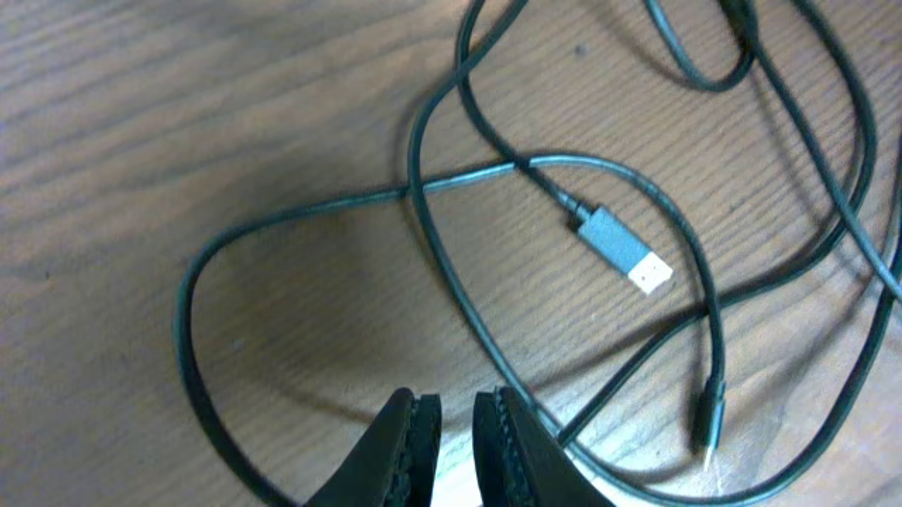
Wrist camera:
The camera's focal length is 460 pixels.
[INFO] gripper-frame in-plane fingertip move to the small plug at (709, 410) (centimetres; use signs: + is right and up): [9.8, -5.8]
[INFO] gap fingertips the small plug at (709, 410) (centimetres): 12.8
